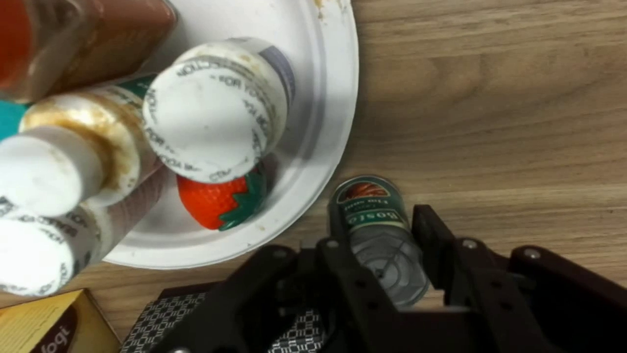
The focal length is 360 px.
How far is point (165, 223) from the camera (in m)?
0.21
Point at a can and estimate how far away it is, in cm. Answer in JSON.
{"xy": [366, 205], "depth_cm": 17.4}
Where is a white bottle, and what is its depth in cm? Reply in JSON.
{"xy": [221, 97], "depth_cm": 10.8}
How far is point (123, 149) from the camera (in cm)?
12.3
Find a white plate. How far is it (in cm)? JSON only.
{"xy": [307, 26], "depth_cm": 16.5}
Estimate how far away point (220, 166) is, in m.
0.12
